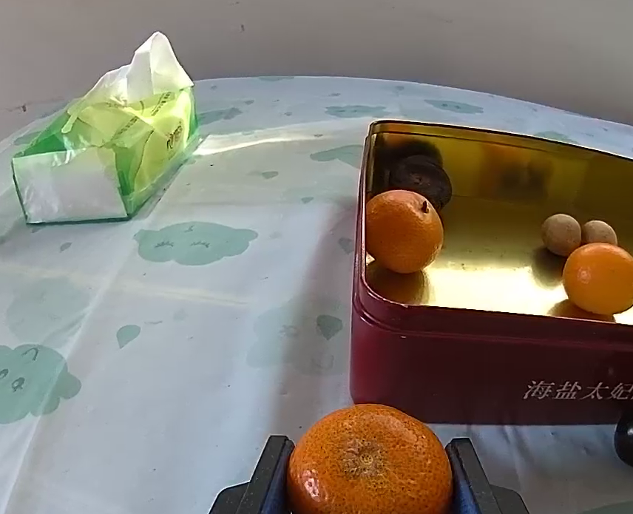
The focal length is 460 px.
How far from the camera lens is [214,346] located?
0.18m

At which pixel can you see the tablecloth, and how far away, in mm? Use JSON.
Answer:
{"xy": [69, 347], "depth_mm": 183}

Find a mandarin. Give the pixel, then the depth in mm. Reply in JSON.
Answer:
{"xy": [370, 486], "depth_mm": 87}

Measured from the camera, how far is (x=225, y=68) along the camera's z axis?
70.8cm

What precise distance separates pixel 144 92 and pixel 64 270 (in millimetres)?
133

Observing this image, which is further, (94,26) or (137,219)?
(94,26)

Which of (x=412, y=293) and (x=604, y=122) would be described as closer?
(x=412, y=293)

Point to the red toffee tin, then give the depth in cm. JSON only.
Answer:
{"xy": [588, 363], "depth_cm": 12.5}

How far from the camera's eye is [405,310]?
12.5 cm

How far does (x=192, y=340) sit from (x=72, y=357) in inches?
2.26

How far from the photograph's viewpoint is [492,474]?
13.0cm

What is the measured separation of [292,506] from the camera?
95mm

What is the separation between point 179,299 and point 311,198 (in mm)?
116

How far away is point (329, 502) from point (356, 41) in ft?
2.25

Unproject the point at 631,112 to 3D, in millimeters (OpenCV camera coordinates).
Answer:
(501, -263, 592)

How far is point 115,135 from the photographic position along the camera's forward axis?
0.26 metres

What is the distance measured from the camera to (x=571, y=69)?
59.0 centimetres

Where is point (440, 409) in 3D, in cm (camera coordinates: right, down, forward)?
(4.2, 5.1, 14.4)

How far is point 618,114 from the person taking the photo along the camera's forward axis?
23.68 inches

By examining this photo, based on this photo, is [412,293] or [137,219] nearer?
[412,293]
